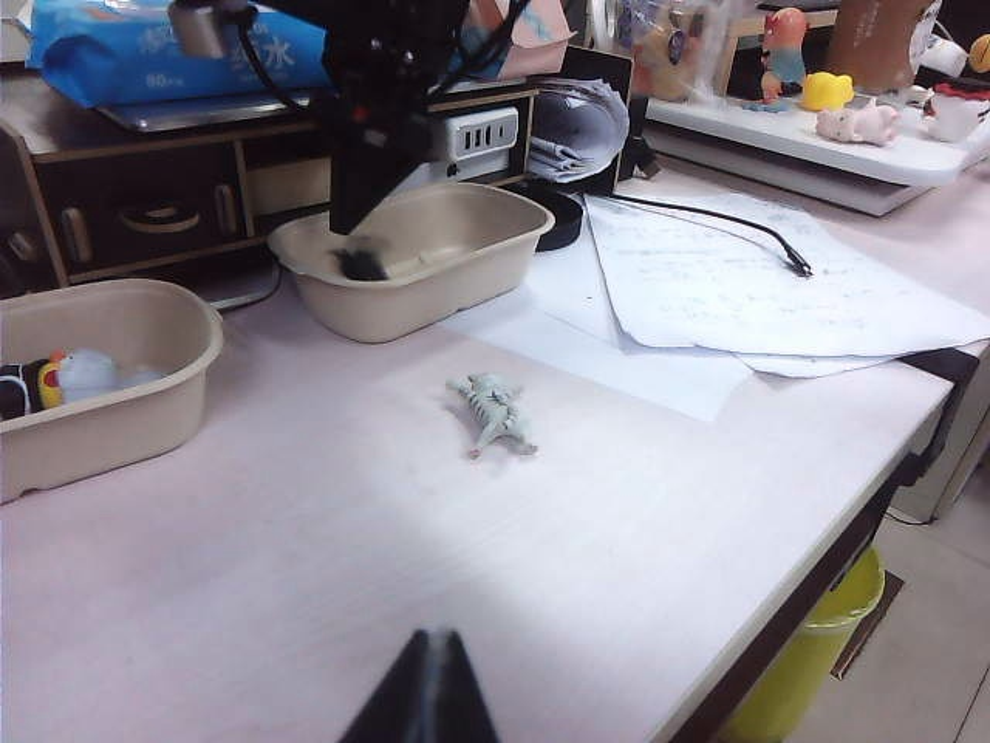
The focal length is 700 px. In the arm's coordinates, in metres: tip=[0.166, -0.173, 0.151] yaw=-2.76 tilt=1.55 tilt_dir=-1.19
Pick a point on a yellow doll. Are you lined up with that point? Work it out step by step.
Yellow doll: pixel (51, 378)
Spot straight below the gripper: below the image
Offset right in the image ~ -0.194 m
Offset up in the image ~ 0.205 m
Image right, in the arm's axes = (cos(yaw), sin(yaw)) = (cos(-2.76), sin(-2.76)) = (-0.928, -0.372)
Image up, in the arm's axes = (-sin(yaw), cos(yaw)) = (0.372, -0.928)
Move = offset right * image right + offset up * image up = -0.194 * (-0.928, -0.372) + 0.205 * (0.372, -0.928) = (0.256, -0.118) m
Goal = tip + move = (0.166, -0.173) + (0.256, -0.118) = (0.422, -0.291) m
Length of the move = sqrt(0.256**2 + (-0.118)**2) = 0.282 m
Lined up (within 0.02 m)? 0.282 >= 0.02, so no
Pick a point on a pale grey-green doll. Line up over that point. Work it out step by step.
Pale grey-green doll: pixel (492, 410)
Spot straight below the gripper: below the image
Offset right in the image ~ 0.003 m
Offset up in the image ~ 0.230 m
Image right, in the arm's axes = (cos(yaw), sin(yaw)) = (cos(-2.76), sin(-2.76)) = (-0.928, -0.372)
Image up, in the arm's axes = (-sin(yaw), cos(yaw)) = (0.372, -0.928)
Move = offset right * image right + offset up * image up = 0.003 * (-0.928, -0.372) + 0.230 * (0.372, -0.928) = (0.083, -0.215) m
Goal = tip + move = (0.166, -0.173) + (0.083, -0.215) = (0.249, -0.388) m
Length of the move = sqrt(0.083**2 + (-0.215)**2) = 0.230 m
Already lined up (within 0.02 m)? 0.230 >= 0.02, so no
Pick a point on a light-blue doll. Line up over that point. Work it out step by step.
Light-blue doll: pixel (87, 372)
Spot straight below the gripper: below the image
Offset right in the image ~ -0.181 m
Offset up in the image ~ 0.210 m
Image right, in the arm's axes = (cos(yaw), sin(yaw)) = (cos(-2.76), sin(-2.76)) = (-0.928, -0.372)
Image up, in the arm's axes = (-sin(yaw), cos(yaw)) = (0.372, -0.928)
Move = offset right * image right + offset up * image up = -0.181 * (-0.928, -0.372) + 0.210 * (0.372, -0.928) = (0.246, -0.128) m
Goal = tip + move = (0.166, -0.173) + (0.246, -0.128) = (0.412, -0.301) m
Length of the move = sqrt(0.246**2 + (-0.128)**2) = 0.277 m
Already lined up (within 0.02 m)? 0.277 >= 0.02, so no
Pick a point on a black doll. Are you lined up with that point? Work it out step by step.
Black doll: pixel (364, 262)
Spot straight below the gripper: below the image
Offset right in the image ~ -0.092 m
Offset up in the image ~ 0.395 m
Image right, in the arm's axes = (cos(yaw), sin(yaw)) = (cos(-2.76), sin(-2.76)) = (-0.928, -0.372)
Image up, in the arm's axes = (-sin(yaw), cos(yaw)) = (0.372, -0.928)
Move = offset right * image right + offset up * image up = -0.092 * (-0.928, -0.372) + 0.395 * (0.372, -0.928) = (0.232, -0.332) m
Goal = tip + move = (0.166, -0.173) + (0.232, -0.332) = (0.398, -0.505) m
Length of the move = sqrt(0.232**2 + (-0.332)**2) = 0.405 m
Lined up (within 0.02 m)? 0.405 >= 0.02, so no
